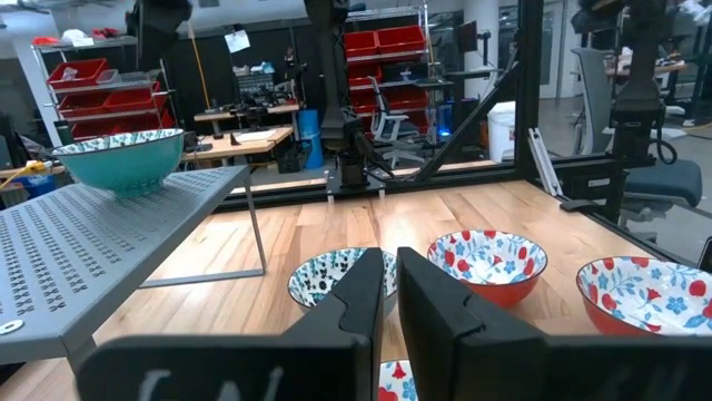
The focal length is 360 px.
The lateral move that lines the hand up with the red-flowered mini bowl at pixel (493, 260) is 14.8 cm to the right.
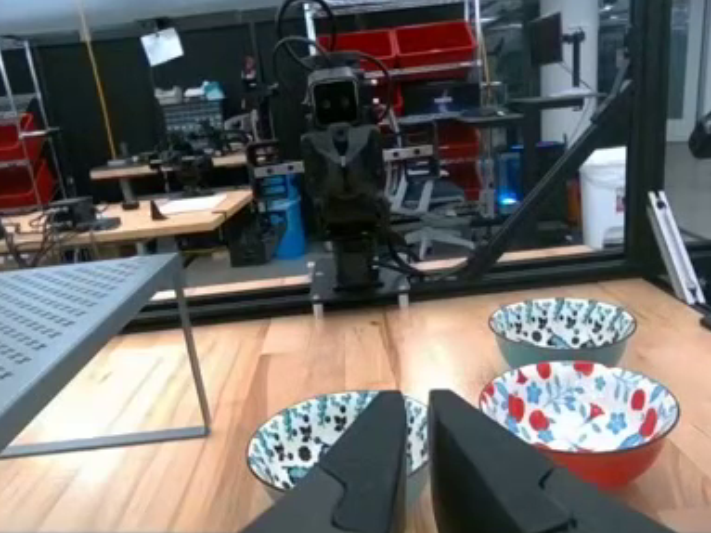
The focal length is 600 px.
The lateral move that lines the hand up with the red-flowered mini bowl at pixel (589, 411) is 14.8 cm to the right.
